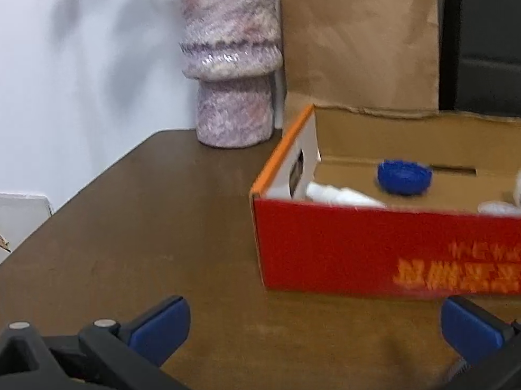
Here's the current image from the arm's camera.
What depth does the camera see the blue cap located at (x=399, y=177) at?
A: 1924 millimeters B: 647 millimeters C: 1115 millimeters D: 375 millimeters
D
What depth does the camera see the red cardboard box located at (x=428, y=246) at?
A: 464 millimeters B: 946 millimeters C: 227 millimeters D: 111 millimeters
C
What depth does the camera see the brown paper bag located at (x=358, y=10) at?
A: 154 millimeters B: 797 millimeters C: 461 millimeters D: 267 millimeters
C
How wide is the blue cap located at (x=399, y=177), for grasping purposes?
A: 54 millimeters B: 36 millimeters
A
